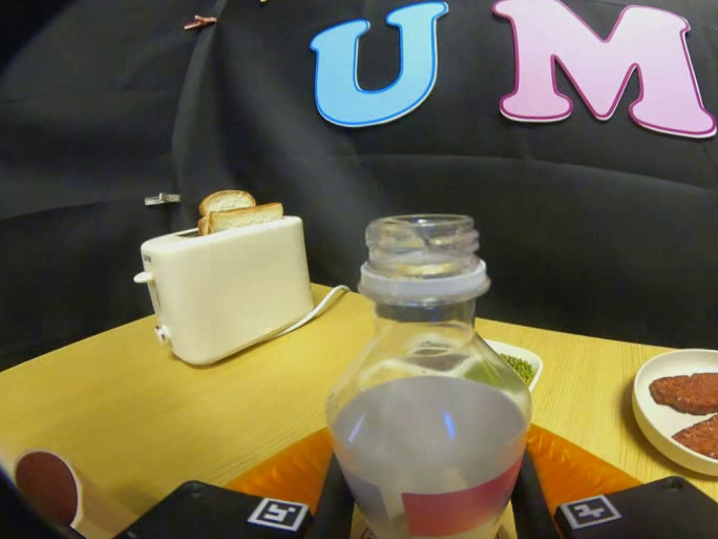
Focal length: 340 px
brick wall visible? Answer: nope
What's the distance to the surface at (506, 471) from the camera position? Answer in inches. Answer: 3.0 inches
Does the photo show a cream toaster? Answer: yep
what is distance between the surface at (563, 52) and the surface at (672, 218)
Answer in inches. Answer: 13.2 inches
